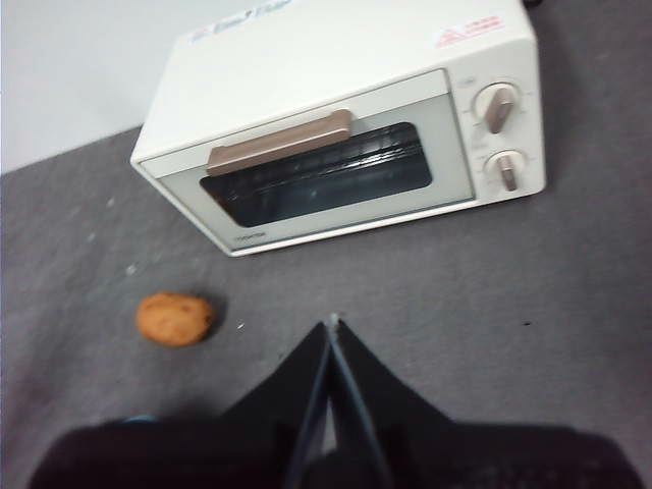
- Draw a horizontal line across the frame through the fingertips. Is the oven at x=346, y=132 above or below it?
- above
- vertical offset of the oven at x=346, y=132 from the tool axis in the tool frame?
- 0.023 m up
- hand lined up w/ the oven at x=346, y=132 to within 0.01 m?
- no
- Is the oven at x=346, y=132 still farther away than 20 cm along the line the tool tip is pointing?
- yes
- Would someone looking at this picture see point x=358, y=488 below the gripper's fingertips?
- yes
